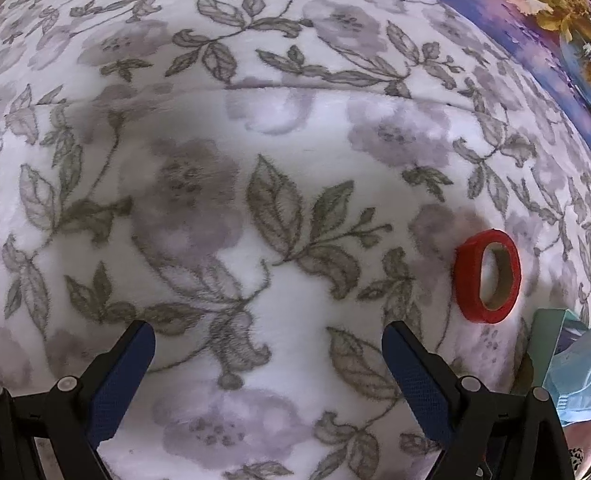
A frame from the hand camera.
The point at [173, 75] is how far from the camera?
About 14.8 centimetres.

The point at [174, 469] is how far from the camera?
About 11.2 centimetres.

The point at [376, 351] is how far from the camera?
About 14.2 centimetres.

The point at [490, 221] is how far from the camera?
About 16.8 centimetres.

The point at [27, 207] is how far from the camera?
About 11.9 centimetres.

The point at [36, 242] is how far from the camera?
About 11.7 centimetres.

